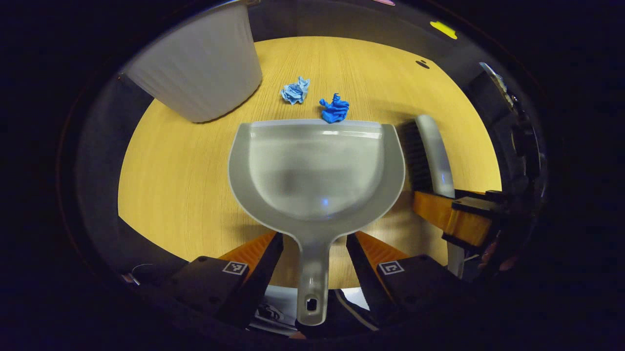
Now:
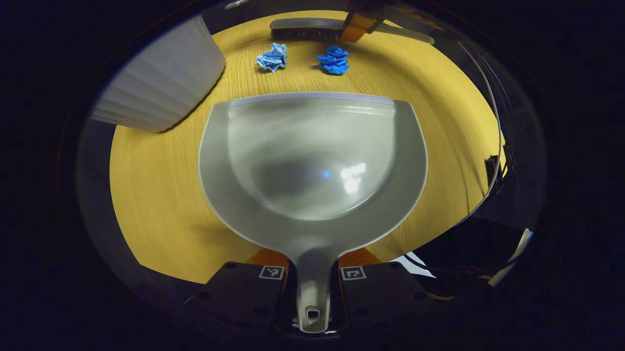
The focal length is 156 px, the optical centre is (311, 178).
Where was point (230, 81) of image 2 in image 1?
[258, 102]
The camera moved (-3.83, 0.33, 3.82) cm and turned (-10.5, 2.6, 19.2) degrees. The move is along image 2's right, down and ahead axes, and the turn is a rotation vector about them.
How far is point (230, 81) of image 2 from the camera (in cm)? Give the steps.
Same point in image 1: (258, 102)
Lens distortion: too large to triangulate
Estimated depth ≈ 14.3 cm
